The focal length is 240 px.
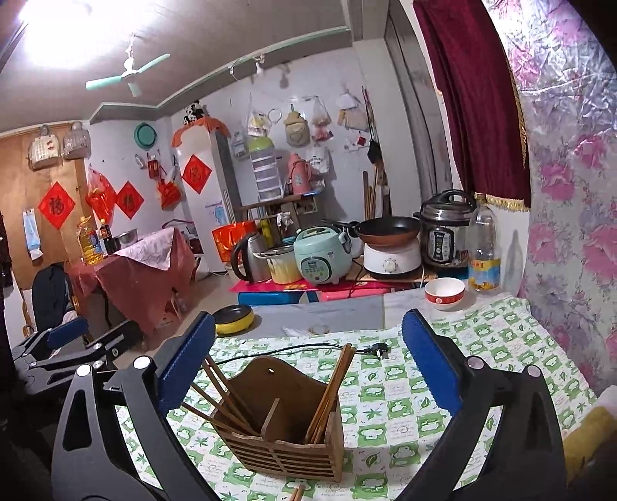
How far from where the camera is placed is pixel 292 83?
2076 mm

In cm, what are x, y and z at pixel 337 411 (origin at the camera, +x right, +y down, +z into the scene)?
(3.2, 18.3, 21.5)

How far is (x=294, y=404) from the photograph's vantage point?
23.9 centimetres

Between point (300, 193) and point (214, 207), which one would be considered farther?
point (214, 207)

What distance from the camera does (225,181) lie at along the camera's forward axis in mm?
2387

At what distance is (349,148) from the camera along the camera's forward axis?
2201 millimetres

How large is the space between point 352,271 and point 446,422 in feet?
2.39

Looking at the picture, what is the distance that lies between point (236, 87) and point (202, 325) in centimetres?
292.2

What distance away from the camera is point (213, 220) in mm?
2440

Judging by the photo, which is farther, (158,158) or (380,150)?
(158,158)

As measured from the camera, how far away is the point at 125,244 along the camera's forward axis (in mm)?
1342

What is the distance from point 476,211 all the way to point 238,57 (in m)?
2.37

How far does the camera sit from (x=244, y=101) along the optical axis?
2.25m

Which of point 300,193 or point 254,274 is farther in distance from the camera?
point 300,193

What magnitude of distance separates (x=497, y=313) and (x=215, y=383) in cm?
62.3

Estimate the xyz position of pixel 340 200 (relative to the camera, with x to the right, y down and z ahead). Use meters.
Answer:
(0.327, -0.475, 2.409)

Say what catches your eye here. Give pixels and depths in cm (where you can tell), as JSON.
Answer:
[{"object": "bench", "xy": [424, 385]}, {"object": "wooden holder", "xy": [285, 436], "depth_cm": 22.3}]

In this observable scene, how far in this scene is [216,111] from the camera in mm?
2344
